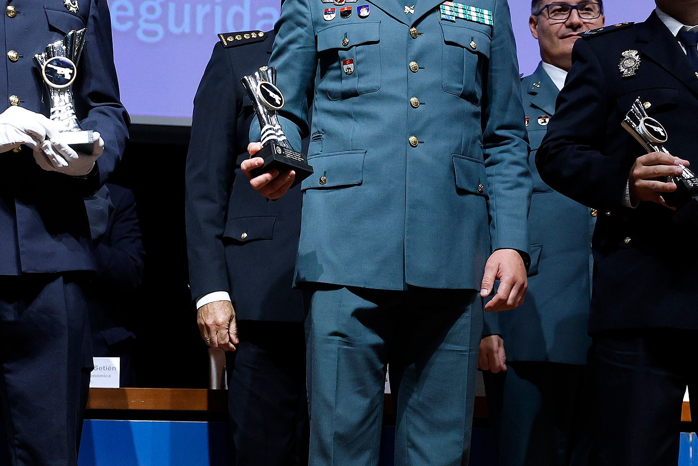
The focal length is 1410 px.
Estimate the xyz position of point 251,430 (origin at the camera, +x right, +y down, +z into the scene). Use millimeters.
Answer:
(-216, 434, 3118)

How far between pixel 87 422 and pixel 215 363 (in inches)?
20.8

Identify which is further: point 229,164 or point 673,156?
point 229,164

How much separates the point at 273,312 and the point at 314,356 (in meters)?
0.41

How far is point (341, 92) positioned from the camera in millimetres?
2796

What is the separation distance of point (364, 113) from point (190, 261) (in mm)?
602

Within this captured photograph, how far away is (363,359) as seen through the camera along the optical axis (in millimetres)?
2698

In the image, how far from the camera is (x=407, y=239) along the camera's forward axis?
8.81 feet

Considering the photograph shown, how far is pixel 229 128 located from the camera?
10.7 feet

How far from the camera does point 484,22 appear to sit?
9.49 feet

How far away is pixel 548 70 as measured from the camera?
11.8 feet

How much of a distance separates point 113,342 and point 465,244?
84.0 inches

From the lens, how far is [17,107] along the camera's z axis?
8.73 ft

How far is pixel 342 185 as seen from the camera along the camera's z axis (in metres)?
2.72

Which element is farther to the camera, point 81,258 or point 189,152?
point 189,152

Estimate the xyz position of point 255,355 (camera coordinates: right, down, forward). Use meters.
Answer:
(-0.21, 0.27, 3.15)

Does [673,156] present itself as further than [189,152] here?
No

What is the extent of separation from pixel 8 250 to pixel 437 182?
0.83 metres

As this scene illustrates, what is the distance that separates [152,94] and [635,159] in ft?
8.20

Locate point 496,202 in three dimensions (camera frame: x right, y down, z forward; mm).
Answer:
(296, -61, 2835)

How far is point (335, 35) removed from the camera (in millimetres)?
2803
